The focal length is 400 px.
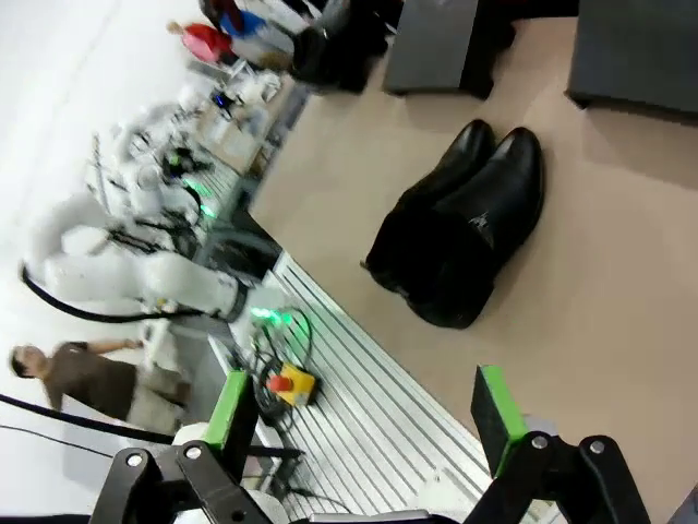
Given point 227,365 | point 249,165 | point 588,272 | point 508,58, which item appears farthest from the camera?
point 249,165

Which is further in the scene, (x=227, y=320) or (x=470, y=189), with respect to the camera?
(x=227, y=320)

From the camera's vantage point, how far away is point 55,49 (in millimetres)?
2991

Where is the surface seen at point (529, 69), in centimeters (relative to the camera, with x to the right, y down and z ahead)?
(26.9, -30.0, 49.7)

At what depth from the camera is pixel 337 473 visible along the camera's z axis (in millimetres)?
726

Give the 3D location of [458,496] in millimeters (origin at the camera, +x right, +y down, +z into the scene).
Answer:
(162, 337, 507)

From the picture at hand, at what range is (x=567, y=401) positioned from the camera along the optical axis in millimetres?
337

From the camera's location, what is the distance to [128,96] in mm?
3733

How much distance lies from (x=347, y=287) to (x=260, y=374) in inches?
18.87

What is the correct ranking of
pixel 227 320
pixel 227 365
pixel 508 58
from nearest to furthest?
pixel 508 58
pixel 227 320
pixel 227 365

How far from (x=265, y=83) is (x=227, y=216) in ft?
2.834

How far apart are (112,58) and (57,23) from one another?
2.912ft

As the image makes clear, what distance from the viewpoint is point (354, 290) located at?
2.139 ft

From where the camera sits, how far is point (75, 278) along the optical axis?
29.59 inches

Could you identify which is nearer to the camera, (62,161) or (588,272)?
(588,272)

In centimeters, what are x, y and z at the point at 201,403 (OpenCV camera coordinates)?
(-49.4, 44.3, 119.7)

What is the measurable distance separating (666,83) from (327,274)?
0.613 m

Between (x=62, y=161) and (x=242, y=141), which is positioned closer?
(x=242, y=141)

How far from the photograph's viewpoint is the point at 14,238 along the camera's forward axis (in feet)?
11.411

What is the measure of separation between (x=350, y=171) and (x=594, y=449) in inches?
29.60

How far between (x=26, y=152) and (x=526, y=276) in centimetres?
499.2

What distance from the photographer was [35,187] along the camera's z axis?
3.473 m

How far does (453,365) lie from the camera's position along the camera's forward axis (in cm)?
45.9
